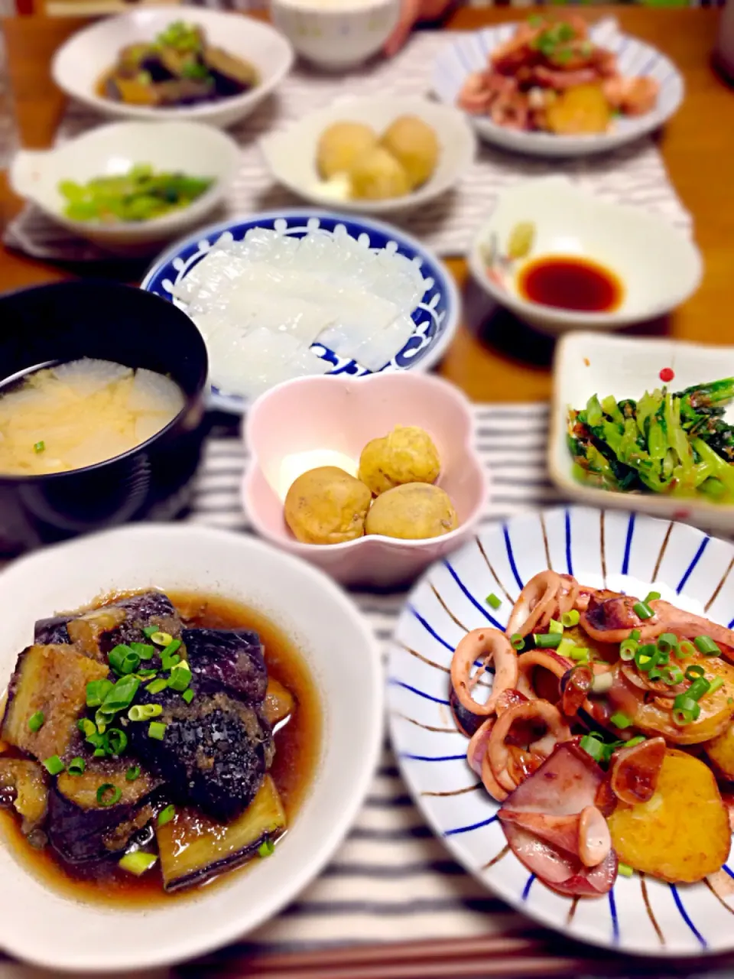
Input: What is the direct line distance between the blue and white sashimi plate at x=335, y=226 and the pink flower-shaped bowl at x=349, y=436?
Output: Roughly 13.1 centimetres
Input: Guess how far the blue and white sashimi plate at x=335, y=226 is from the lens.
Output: Roughly 52.1 centimetres
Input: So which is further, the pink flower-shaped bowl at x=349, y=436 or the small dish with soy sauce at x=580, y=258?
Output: The small dish with soy sauce
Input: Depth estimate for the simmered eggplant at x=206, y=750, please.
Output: Roughly 40.0 centimetres
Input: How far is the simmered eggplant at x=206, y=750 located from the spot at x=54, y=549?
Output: Roughly 11.5 centimetres
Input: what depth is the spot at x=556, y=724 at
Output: Roughly 44.6 centimetres
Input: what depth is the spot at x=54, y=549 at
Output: Roughly 43.8 centimetres
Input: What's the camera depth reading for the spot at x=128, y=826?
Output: Roughly 40.9 centimetres
